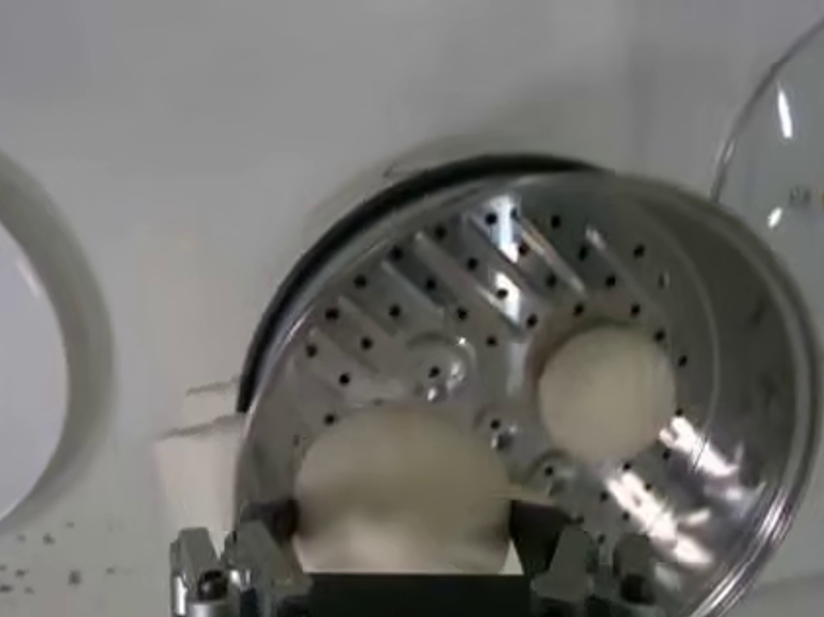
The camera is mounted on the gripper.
Before the grasp: does the pale bun fit within a 20 cm grip aperture? Yes or no?
Yes.
Tell me the distance from the viewpoint to the pale bun. Tell me briefly.
It's about 33.6 cm away.
